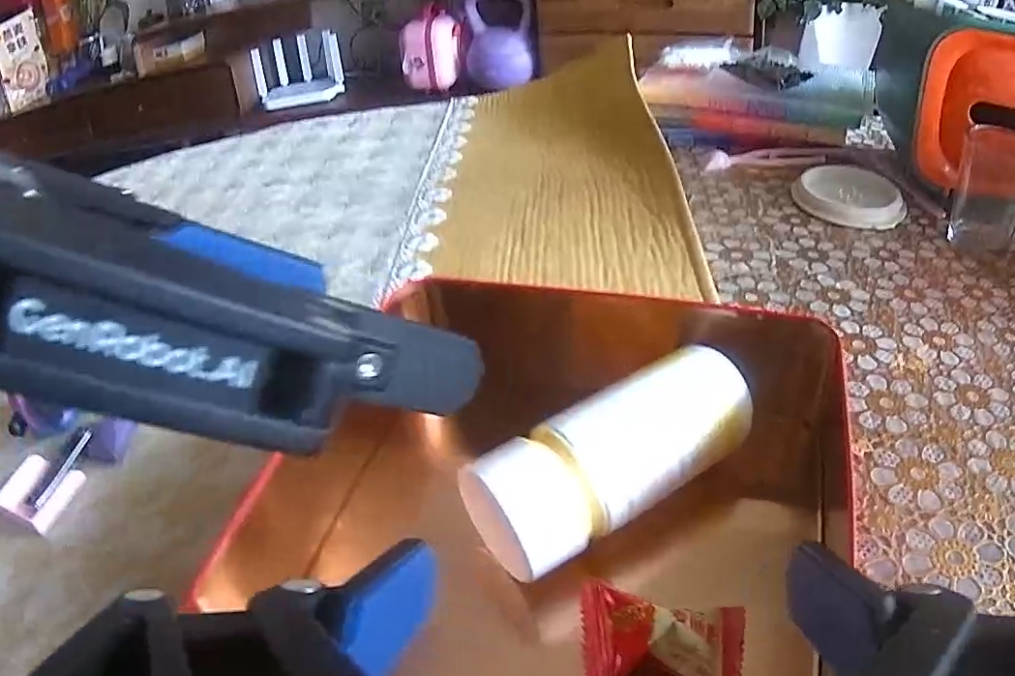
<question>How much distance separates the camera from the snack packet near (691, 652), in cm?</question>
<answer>I'd estimate 20.9 centimetres.</answer>
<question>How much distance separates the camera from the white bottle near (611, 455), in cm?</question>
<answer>I'd estimate 23.0 centimetres.</answer>
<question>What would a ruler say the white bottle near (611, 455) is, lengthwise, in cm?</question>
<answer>around 10.6 centimetres</answer>
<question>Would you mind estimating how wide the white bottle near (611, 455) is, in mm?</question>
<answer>The white bottle near (611, 455): about 42 millimetres.</answer>
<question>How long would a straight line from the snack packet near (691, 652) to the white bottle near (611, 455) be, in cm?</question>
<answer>I get 6.7 centimetres.</answer>
